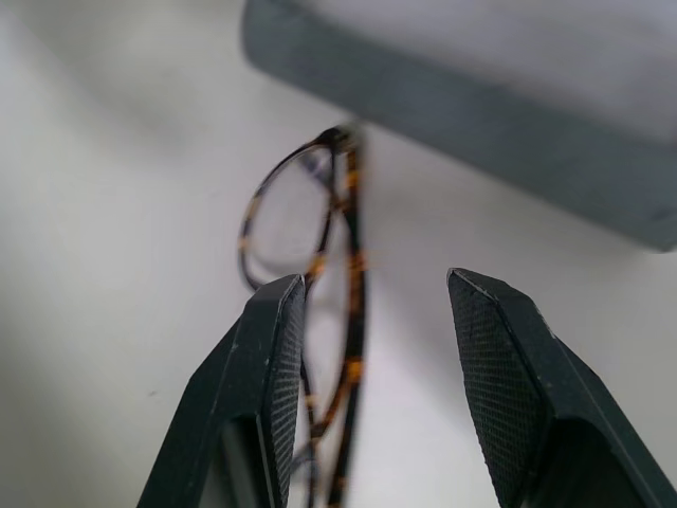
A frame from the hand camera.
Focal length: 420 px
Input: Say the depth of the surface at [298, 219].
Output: 152mm
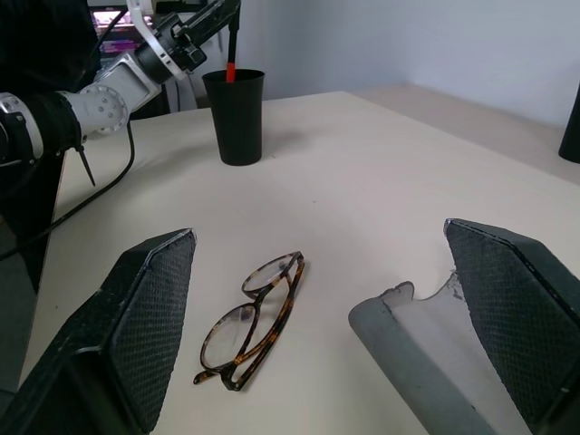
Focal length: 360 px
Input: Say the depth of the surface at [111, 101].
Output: 409mm
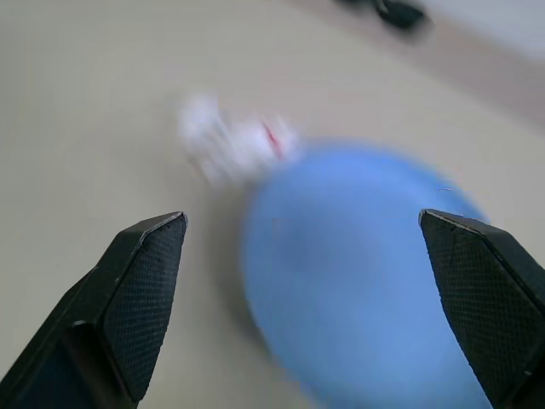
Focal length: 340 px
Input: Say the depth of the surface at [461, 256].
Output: 80mm
